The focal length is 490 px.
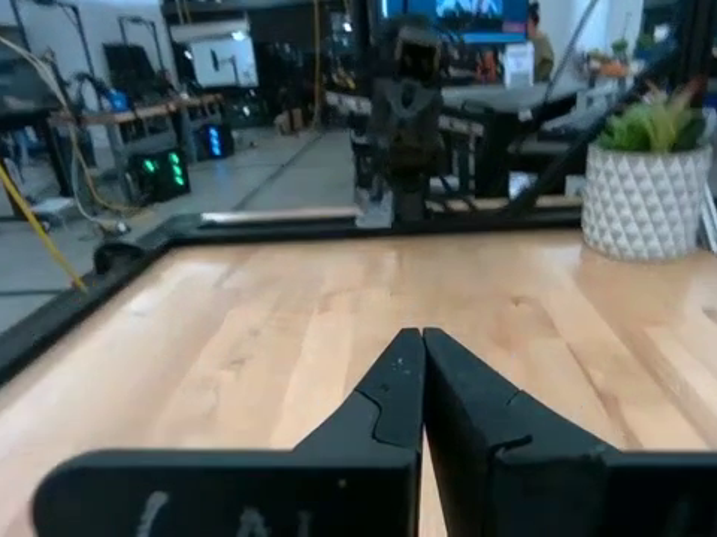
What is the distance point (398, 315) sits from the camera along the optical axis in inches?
19.64

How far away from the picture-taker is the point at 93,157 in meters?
4.903

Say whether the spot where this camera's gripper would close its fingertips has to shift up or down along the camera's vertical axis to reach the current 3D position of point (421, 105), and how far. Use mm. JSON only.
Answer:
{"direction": "up", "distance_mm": 187}

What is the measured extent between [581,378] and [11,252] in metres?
4.287

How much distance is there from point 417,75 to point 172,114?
580.9 cm

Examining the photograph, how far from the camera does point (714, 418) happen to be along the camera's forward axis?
1.057 feet

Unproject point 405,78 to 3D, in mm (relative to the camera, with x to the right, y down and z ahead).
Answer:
(51, -204, 519)

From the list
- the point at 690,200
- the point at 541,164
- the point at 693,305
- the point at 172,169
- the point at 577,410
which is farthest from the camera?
the point at 172,169

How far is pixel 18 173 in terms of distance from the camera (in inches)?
179.66

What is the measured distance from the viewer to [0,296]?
2887 millimetres

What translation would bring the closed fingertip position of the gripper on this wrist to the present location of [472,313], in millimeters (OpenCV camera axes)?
(103, 26, 380)

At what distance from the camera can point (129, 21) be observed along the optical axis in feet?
17.100

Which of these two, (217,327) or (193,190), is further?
(193,190)

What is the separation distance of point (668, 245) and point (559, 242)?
0.433ft

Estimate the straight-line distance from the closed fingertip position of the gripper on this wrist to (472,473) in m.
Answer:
0.045

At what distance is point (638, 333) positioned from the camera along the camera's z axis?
430mm

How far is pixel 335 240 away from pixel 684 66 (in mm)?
514

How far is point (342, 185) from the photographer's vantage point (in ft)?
15.032

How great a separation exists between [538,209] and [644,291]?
0.262 meters

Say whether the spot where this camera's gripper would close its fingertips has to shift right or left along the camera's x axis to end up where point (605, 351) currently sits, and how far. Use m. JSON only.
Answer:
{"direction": "right", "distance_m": 0.199}

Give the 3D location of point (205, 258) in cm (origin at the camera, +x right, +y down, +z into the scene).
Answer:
(-22.2, -1.4, 70.9)

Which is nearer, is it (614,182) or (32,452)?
(32,452)

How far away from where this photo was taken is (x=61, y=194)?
184.62 inches

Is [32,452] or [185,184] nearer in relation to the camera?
[32,452]

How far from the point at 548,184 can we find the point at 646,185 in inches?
6.45

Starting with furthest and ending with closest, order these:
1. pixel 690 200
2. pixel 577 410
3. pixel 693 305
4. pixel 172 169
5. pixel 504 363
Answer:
pixel 172 169 → pixel 690 200 → pixel 693 305 → pixel 504 363 → pixel 577 410

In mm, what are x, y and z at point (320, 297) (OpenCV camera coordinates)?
(-43, 33, 557)
